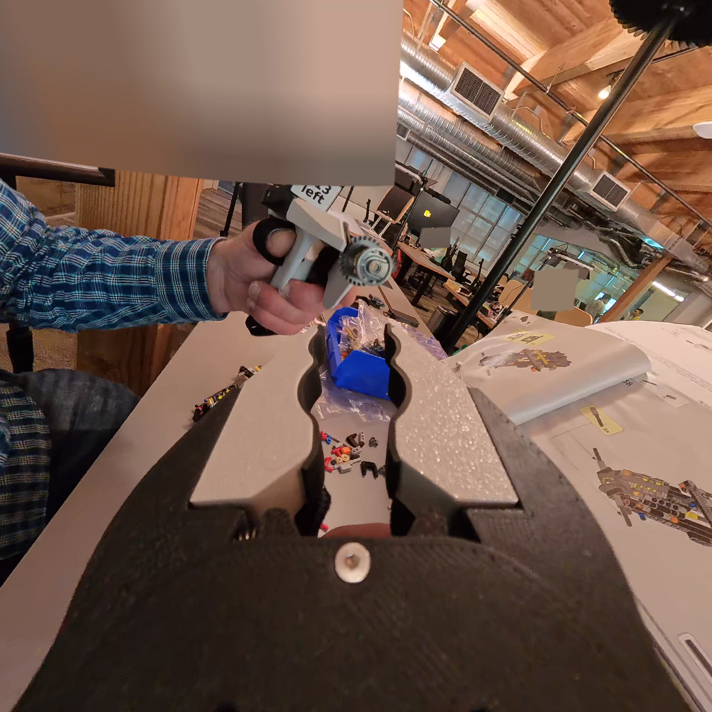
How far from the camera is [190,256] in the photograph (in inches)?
12.25

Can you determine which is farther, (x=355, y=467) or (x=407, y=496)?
(x=355, y=467)

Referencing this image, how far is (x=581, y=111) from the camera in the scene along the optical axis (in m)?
4.280

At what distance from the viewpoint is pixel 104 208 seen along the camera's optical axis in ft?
2.008

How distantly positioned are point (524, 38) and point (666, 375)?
5415 millimetres

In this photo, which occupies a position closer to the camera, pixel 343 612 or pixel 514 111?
pixel 343 612

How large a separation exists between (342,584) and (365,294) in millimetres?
1291

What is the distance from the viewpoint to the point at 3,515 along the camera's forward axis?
0.297 meters

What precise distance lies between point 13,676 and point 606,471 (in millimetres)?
493

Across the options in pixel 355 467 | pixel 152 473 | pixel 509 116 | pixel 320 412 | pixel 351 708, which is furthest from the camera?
pixel 509 116

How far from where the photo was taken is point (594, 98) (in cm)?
394.2

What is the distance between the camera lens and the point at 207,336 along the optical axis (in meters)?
0.568

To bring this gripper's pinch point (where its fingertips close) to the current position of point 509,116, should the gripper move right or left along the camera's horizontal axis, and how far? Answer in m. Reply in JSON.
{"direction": "right", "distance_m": 2.097}

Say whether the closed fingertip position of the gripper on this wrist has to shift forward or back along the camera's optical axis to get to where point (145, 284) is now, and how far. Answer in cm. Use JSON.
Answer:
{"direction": "forward", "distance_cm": 16.4}

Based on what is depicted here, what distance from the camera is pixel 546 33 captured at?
343.8cm

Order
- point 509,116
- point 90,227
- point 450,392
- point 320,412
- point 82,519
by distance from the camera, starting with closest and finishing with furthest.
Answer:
point 450,392 < point 82,519 < point 320,412 < point 90,227 < point 509,116

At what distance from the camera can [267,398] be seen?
88mm

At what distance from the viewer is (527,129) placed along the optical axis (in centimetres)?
420.8

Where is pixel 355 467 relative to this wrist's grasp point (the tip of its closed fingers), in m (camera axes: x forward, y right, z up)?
(0.309, -0.001, -0.187)

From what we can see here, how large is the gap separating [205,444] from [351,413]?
1.636 ft

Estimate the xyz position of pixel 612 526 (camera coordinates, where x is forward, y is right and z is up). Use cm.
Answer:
(26.6, 22.9, -15.2)

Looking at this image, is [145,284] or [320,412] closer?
[145,284]

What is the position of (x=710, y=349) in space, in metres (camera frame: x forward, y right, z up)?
(0.406, 0.482, 0.009)

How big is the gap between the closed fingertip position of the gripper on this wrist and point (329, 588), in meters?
0.118

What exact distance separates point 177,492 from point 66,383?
20.11 inches

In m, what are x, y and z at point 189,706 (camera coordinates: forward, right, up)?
(0.036, -0.020, -0.043)

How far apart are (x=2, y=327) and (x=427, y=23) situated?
5.094 metres
